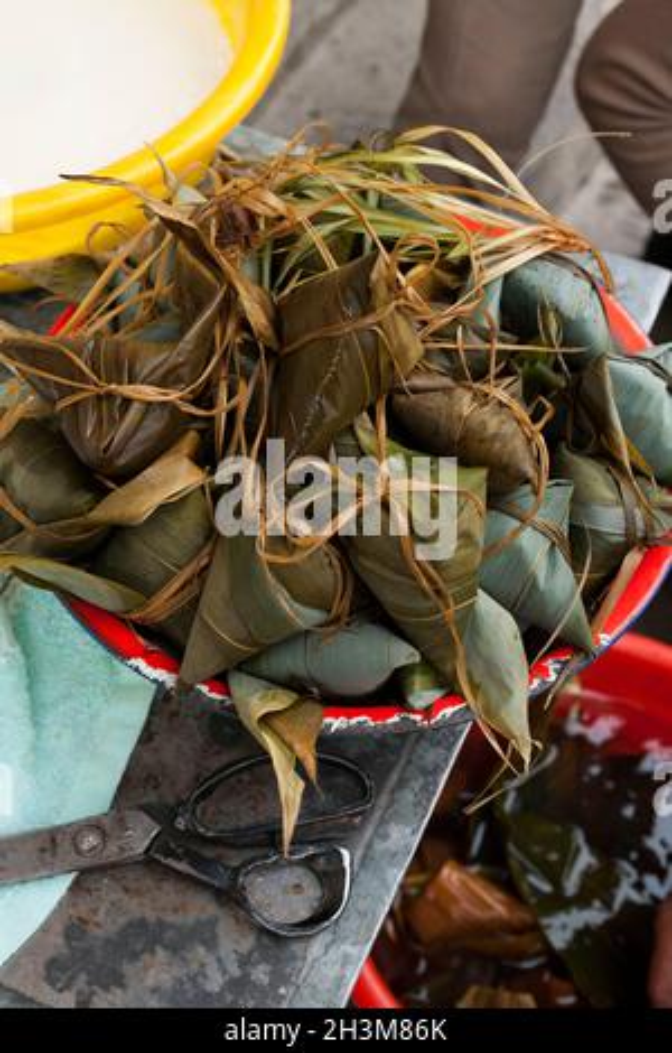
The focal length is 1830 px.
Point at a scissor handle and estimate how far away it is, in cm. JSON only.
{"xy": [272, 827], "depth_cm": 88.8}
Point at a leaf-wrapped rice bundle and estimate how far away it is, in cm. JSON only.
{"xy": [440, 576], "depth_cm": 77.8}
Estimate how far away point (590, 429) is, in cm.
85.1
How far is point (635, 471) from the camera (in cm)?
85.6
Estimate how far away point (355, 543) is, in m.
0.783
